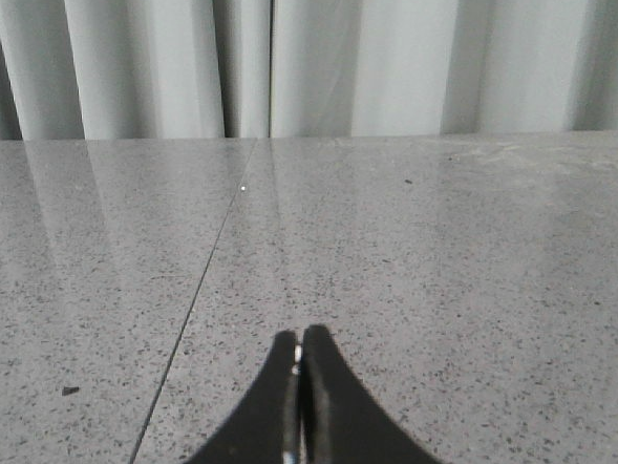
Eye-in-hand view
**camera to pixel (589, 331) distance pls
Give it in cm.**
27.9 centimeters

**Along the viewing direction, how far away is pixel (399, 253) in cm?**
36.4 centimeters

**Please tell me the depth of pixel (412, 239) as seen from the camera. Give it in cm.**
38.4 centimeters

